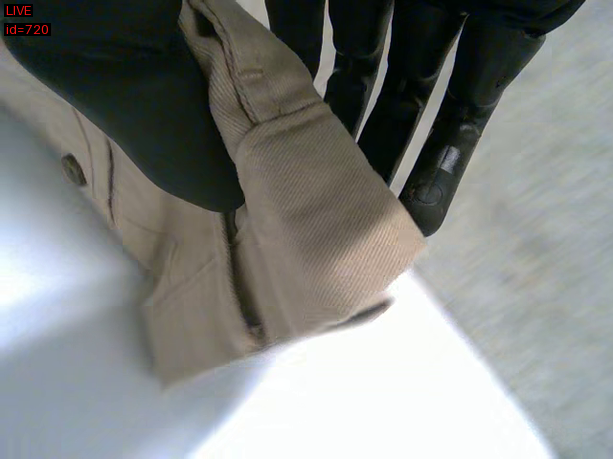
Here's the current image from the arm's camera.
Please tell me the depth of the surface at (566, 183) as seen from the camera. 48.2 cm
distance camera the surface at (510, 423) 48.1 cm
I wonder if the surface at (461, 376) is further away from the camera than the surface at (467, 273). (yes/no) No
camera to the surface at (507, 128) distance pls 50.3 cm
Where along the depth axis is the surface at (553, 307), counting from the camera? 50.7 cm
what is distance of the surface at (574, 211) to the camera 48.2 cm
